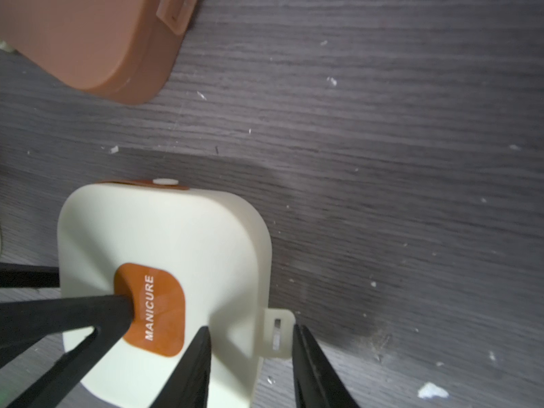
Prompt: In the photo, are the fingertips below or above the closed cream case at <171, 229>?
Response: below

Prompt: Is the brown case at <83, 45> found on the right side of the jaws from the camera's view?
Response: no

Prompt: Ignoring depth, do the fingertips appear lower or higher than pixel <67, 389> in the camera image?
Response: higher

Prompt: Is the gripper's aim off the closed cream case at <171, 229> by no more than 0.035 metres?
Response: no

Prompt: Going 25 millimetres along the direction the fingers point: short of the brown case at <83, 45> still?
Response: yes

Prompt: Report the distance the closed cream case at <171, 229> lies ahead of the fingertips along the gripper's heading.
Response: 0.016 metres

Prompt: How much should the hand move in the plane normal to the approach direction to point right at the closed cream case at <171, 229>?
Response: 0.037 metres to the left, 0.038 metres up

